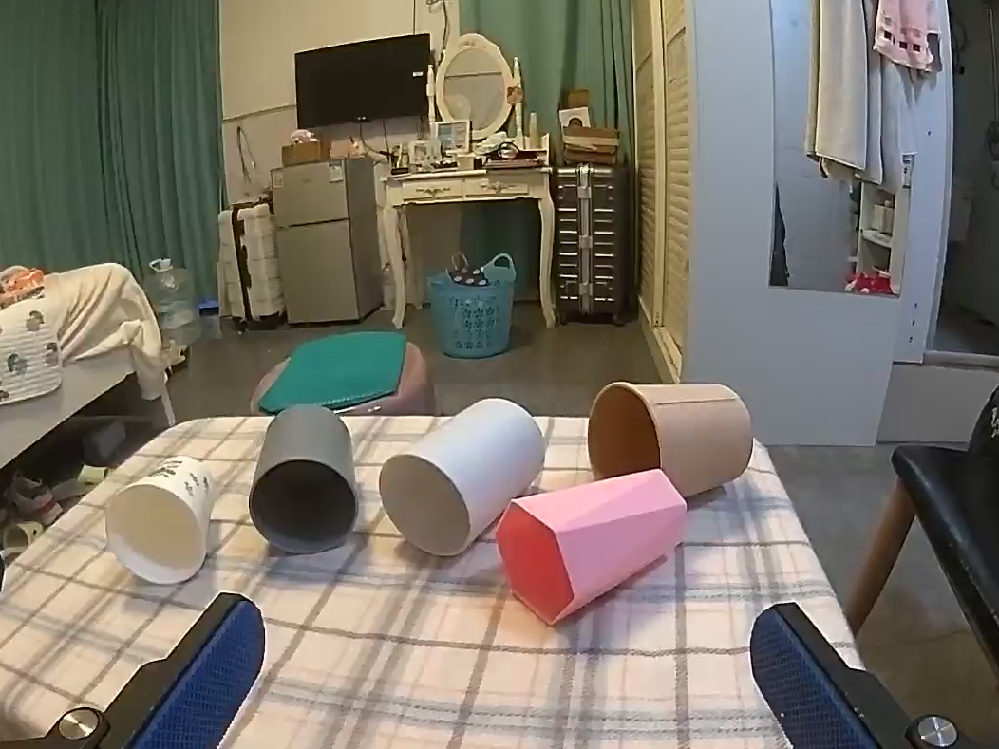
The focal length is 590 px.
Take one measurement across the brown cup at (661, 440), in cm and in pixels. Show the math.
Actual span ~ 11.8 cm
Endpoints: (587, 439), (752, 442)
Span in the image = sqrt((752 - 587)**2 + (442 - 439)**2) = 165 px
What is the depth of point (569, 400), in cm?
188.1
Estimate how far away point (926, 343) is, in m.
1.348
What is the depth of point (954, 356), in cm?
135.4
